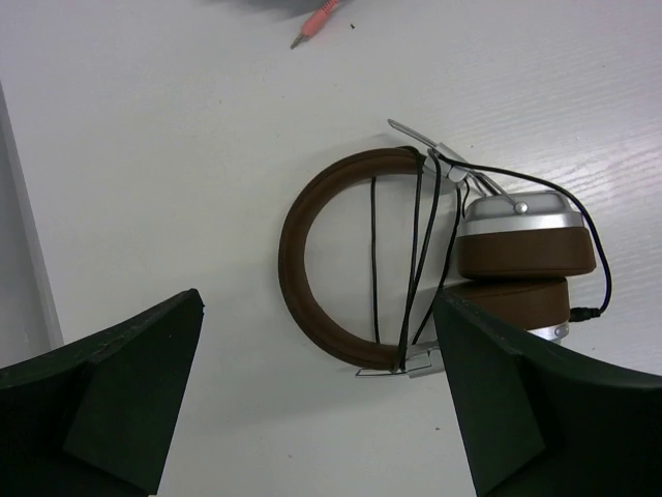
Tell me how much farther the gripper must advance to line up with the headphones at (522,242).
Around 5.5 cm to go.
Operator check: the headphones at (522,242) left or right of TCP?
The headphones at (522,242)? right.
